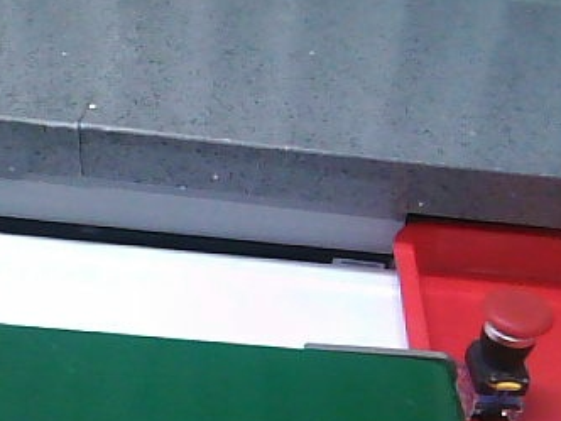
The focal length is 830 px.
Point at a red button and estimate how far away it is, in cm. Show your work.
Position in the image: (519, 313)
Opposite edges: (485, 314), (551, 314)
Apparent span = 551 − 485 = 66 px
Real span ≈ 3.5 cm
Depth = focal length × real span ÷ apparent span = 830 × 3.5 ÷ 66 = 44.0 cm
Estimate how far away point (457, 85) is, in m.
0.637
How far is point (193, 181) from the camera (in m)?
0.553
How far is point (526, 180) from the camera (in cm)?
53.7
